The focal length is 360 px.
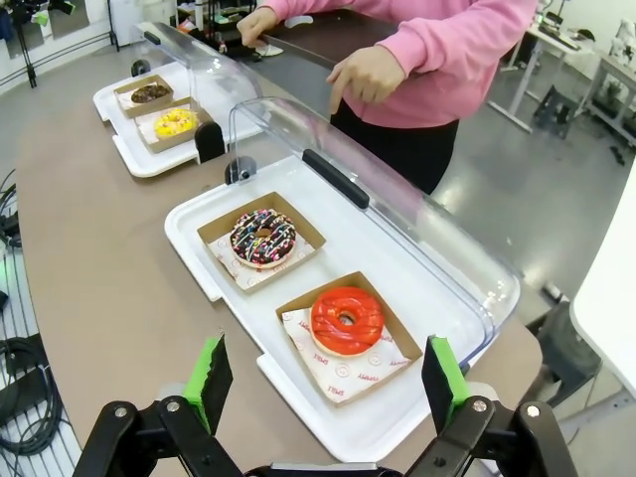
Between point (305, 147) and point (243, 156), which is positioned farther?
point (243, 156)

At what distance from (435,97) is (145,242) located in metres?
0.57

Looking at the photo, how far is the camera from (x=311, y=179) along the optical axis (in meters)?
0.62

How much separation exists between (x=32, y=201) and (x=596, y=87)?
17.090 ft

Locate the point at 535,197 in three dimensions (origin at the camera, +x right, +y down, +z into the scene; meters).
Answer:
(1.483, -0.330, 2.148)

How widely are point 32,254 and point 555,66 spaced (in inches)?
239.51

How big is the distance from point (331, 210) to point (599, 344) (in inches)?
21.19

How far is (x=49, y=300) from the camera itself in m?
0.44

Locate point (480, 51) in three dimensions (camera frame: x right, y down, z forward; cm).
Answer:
(25.4, -30.5, 46.9)

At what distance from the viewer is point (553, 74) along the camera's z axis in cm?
386.3

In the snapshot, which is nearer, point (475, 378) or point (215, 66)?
point (475, 378)

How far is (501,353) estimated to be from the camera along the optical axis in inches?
17.89

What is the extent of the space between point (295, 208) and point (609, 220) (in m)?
2.78

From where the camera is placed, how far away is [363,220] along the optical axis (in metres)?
0.57

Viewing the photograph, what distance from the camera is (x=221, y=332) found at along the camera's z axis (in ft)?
1.46

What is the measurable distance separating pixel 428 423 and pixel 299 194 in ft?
1.32

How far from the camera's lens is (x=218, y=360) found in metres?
0.12

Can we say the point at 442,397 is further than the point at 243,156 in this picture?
No

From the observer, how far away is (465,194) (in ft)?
6.80

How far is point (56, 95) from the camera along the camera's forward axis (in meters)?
2.31

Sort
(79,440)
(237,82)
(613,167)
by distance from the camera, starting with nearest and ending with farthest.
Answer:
(79,440) → (237,82) → (613,167)

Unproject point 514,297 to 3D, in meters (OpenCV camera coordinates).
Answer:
(0.207, 0.055, 0.341)

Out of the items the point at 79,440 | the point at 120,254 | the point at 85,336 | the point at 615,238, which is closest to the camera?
the point at 79,440
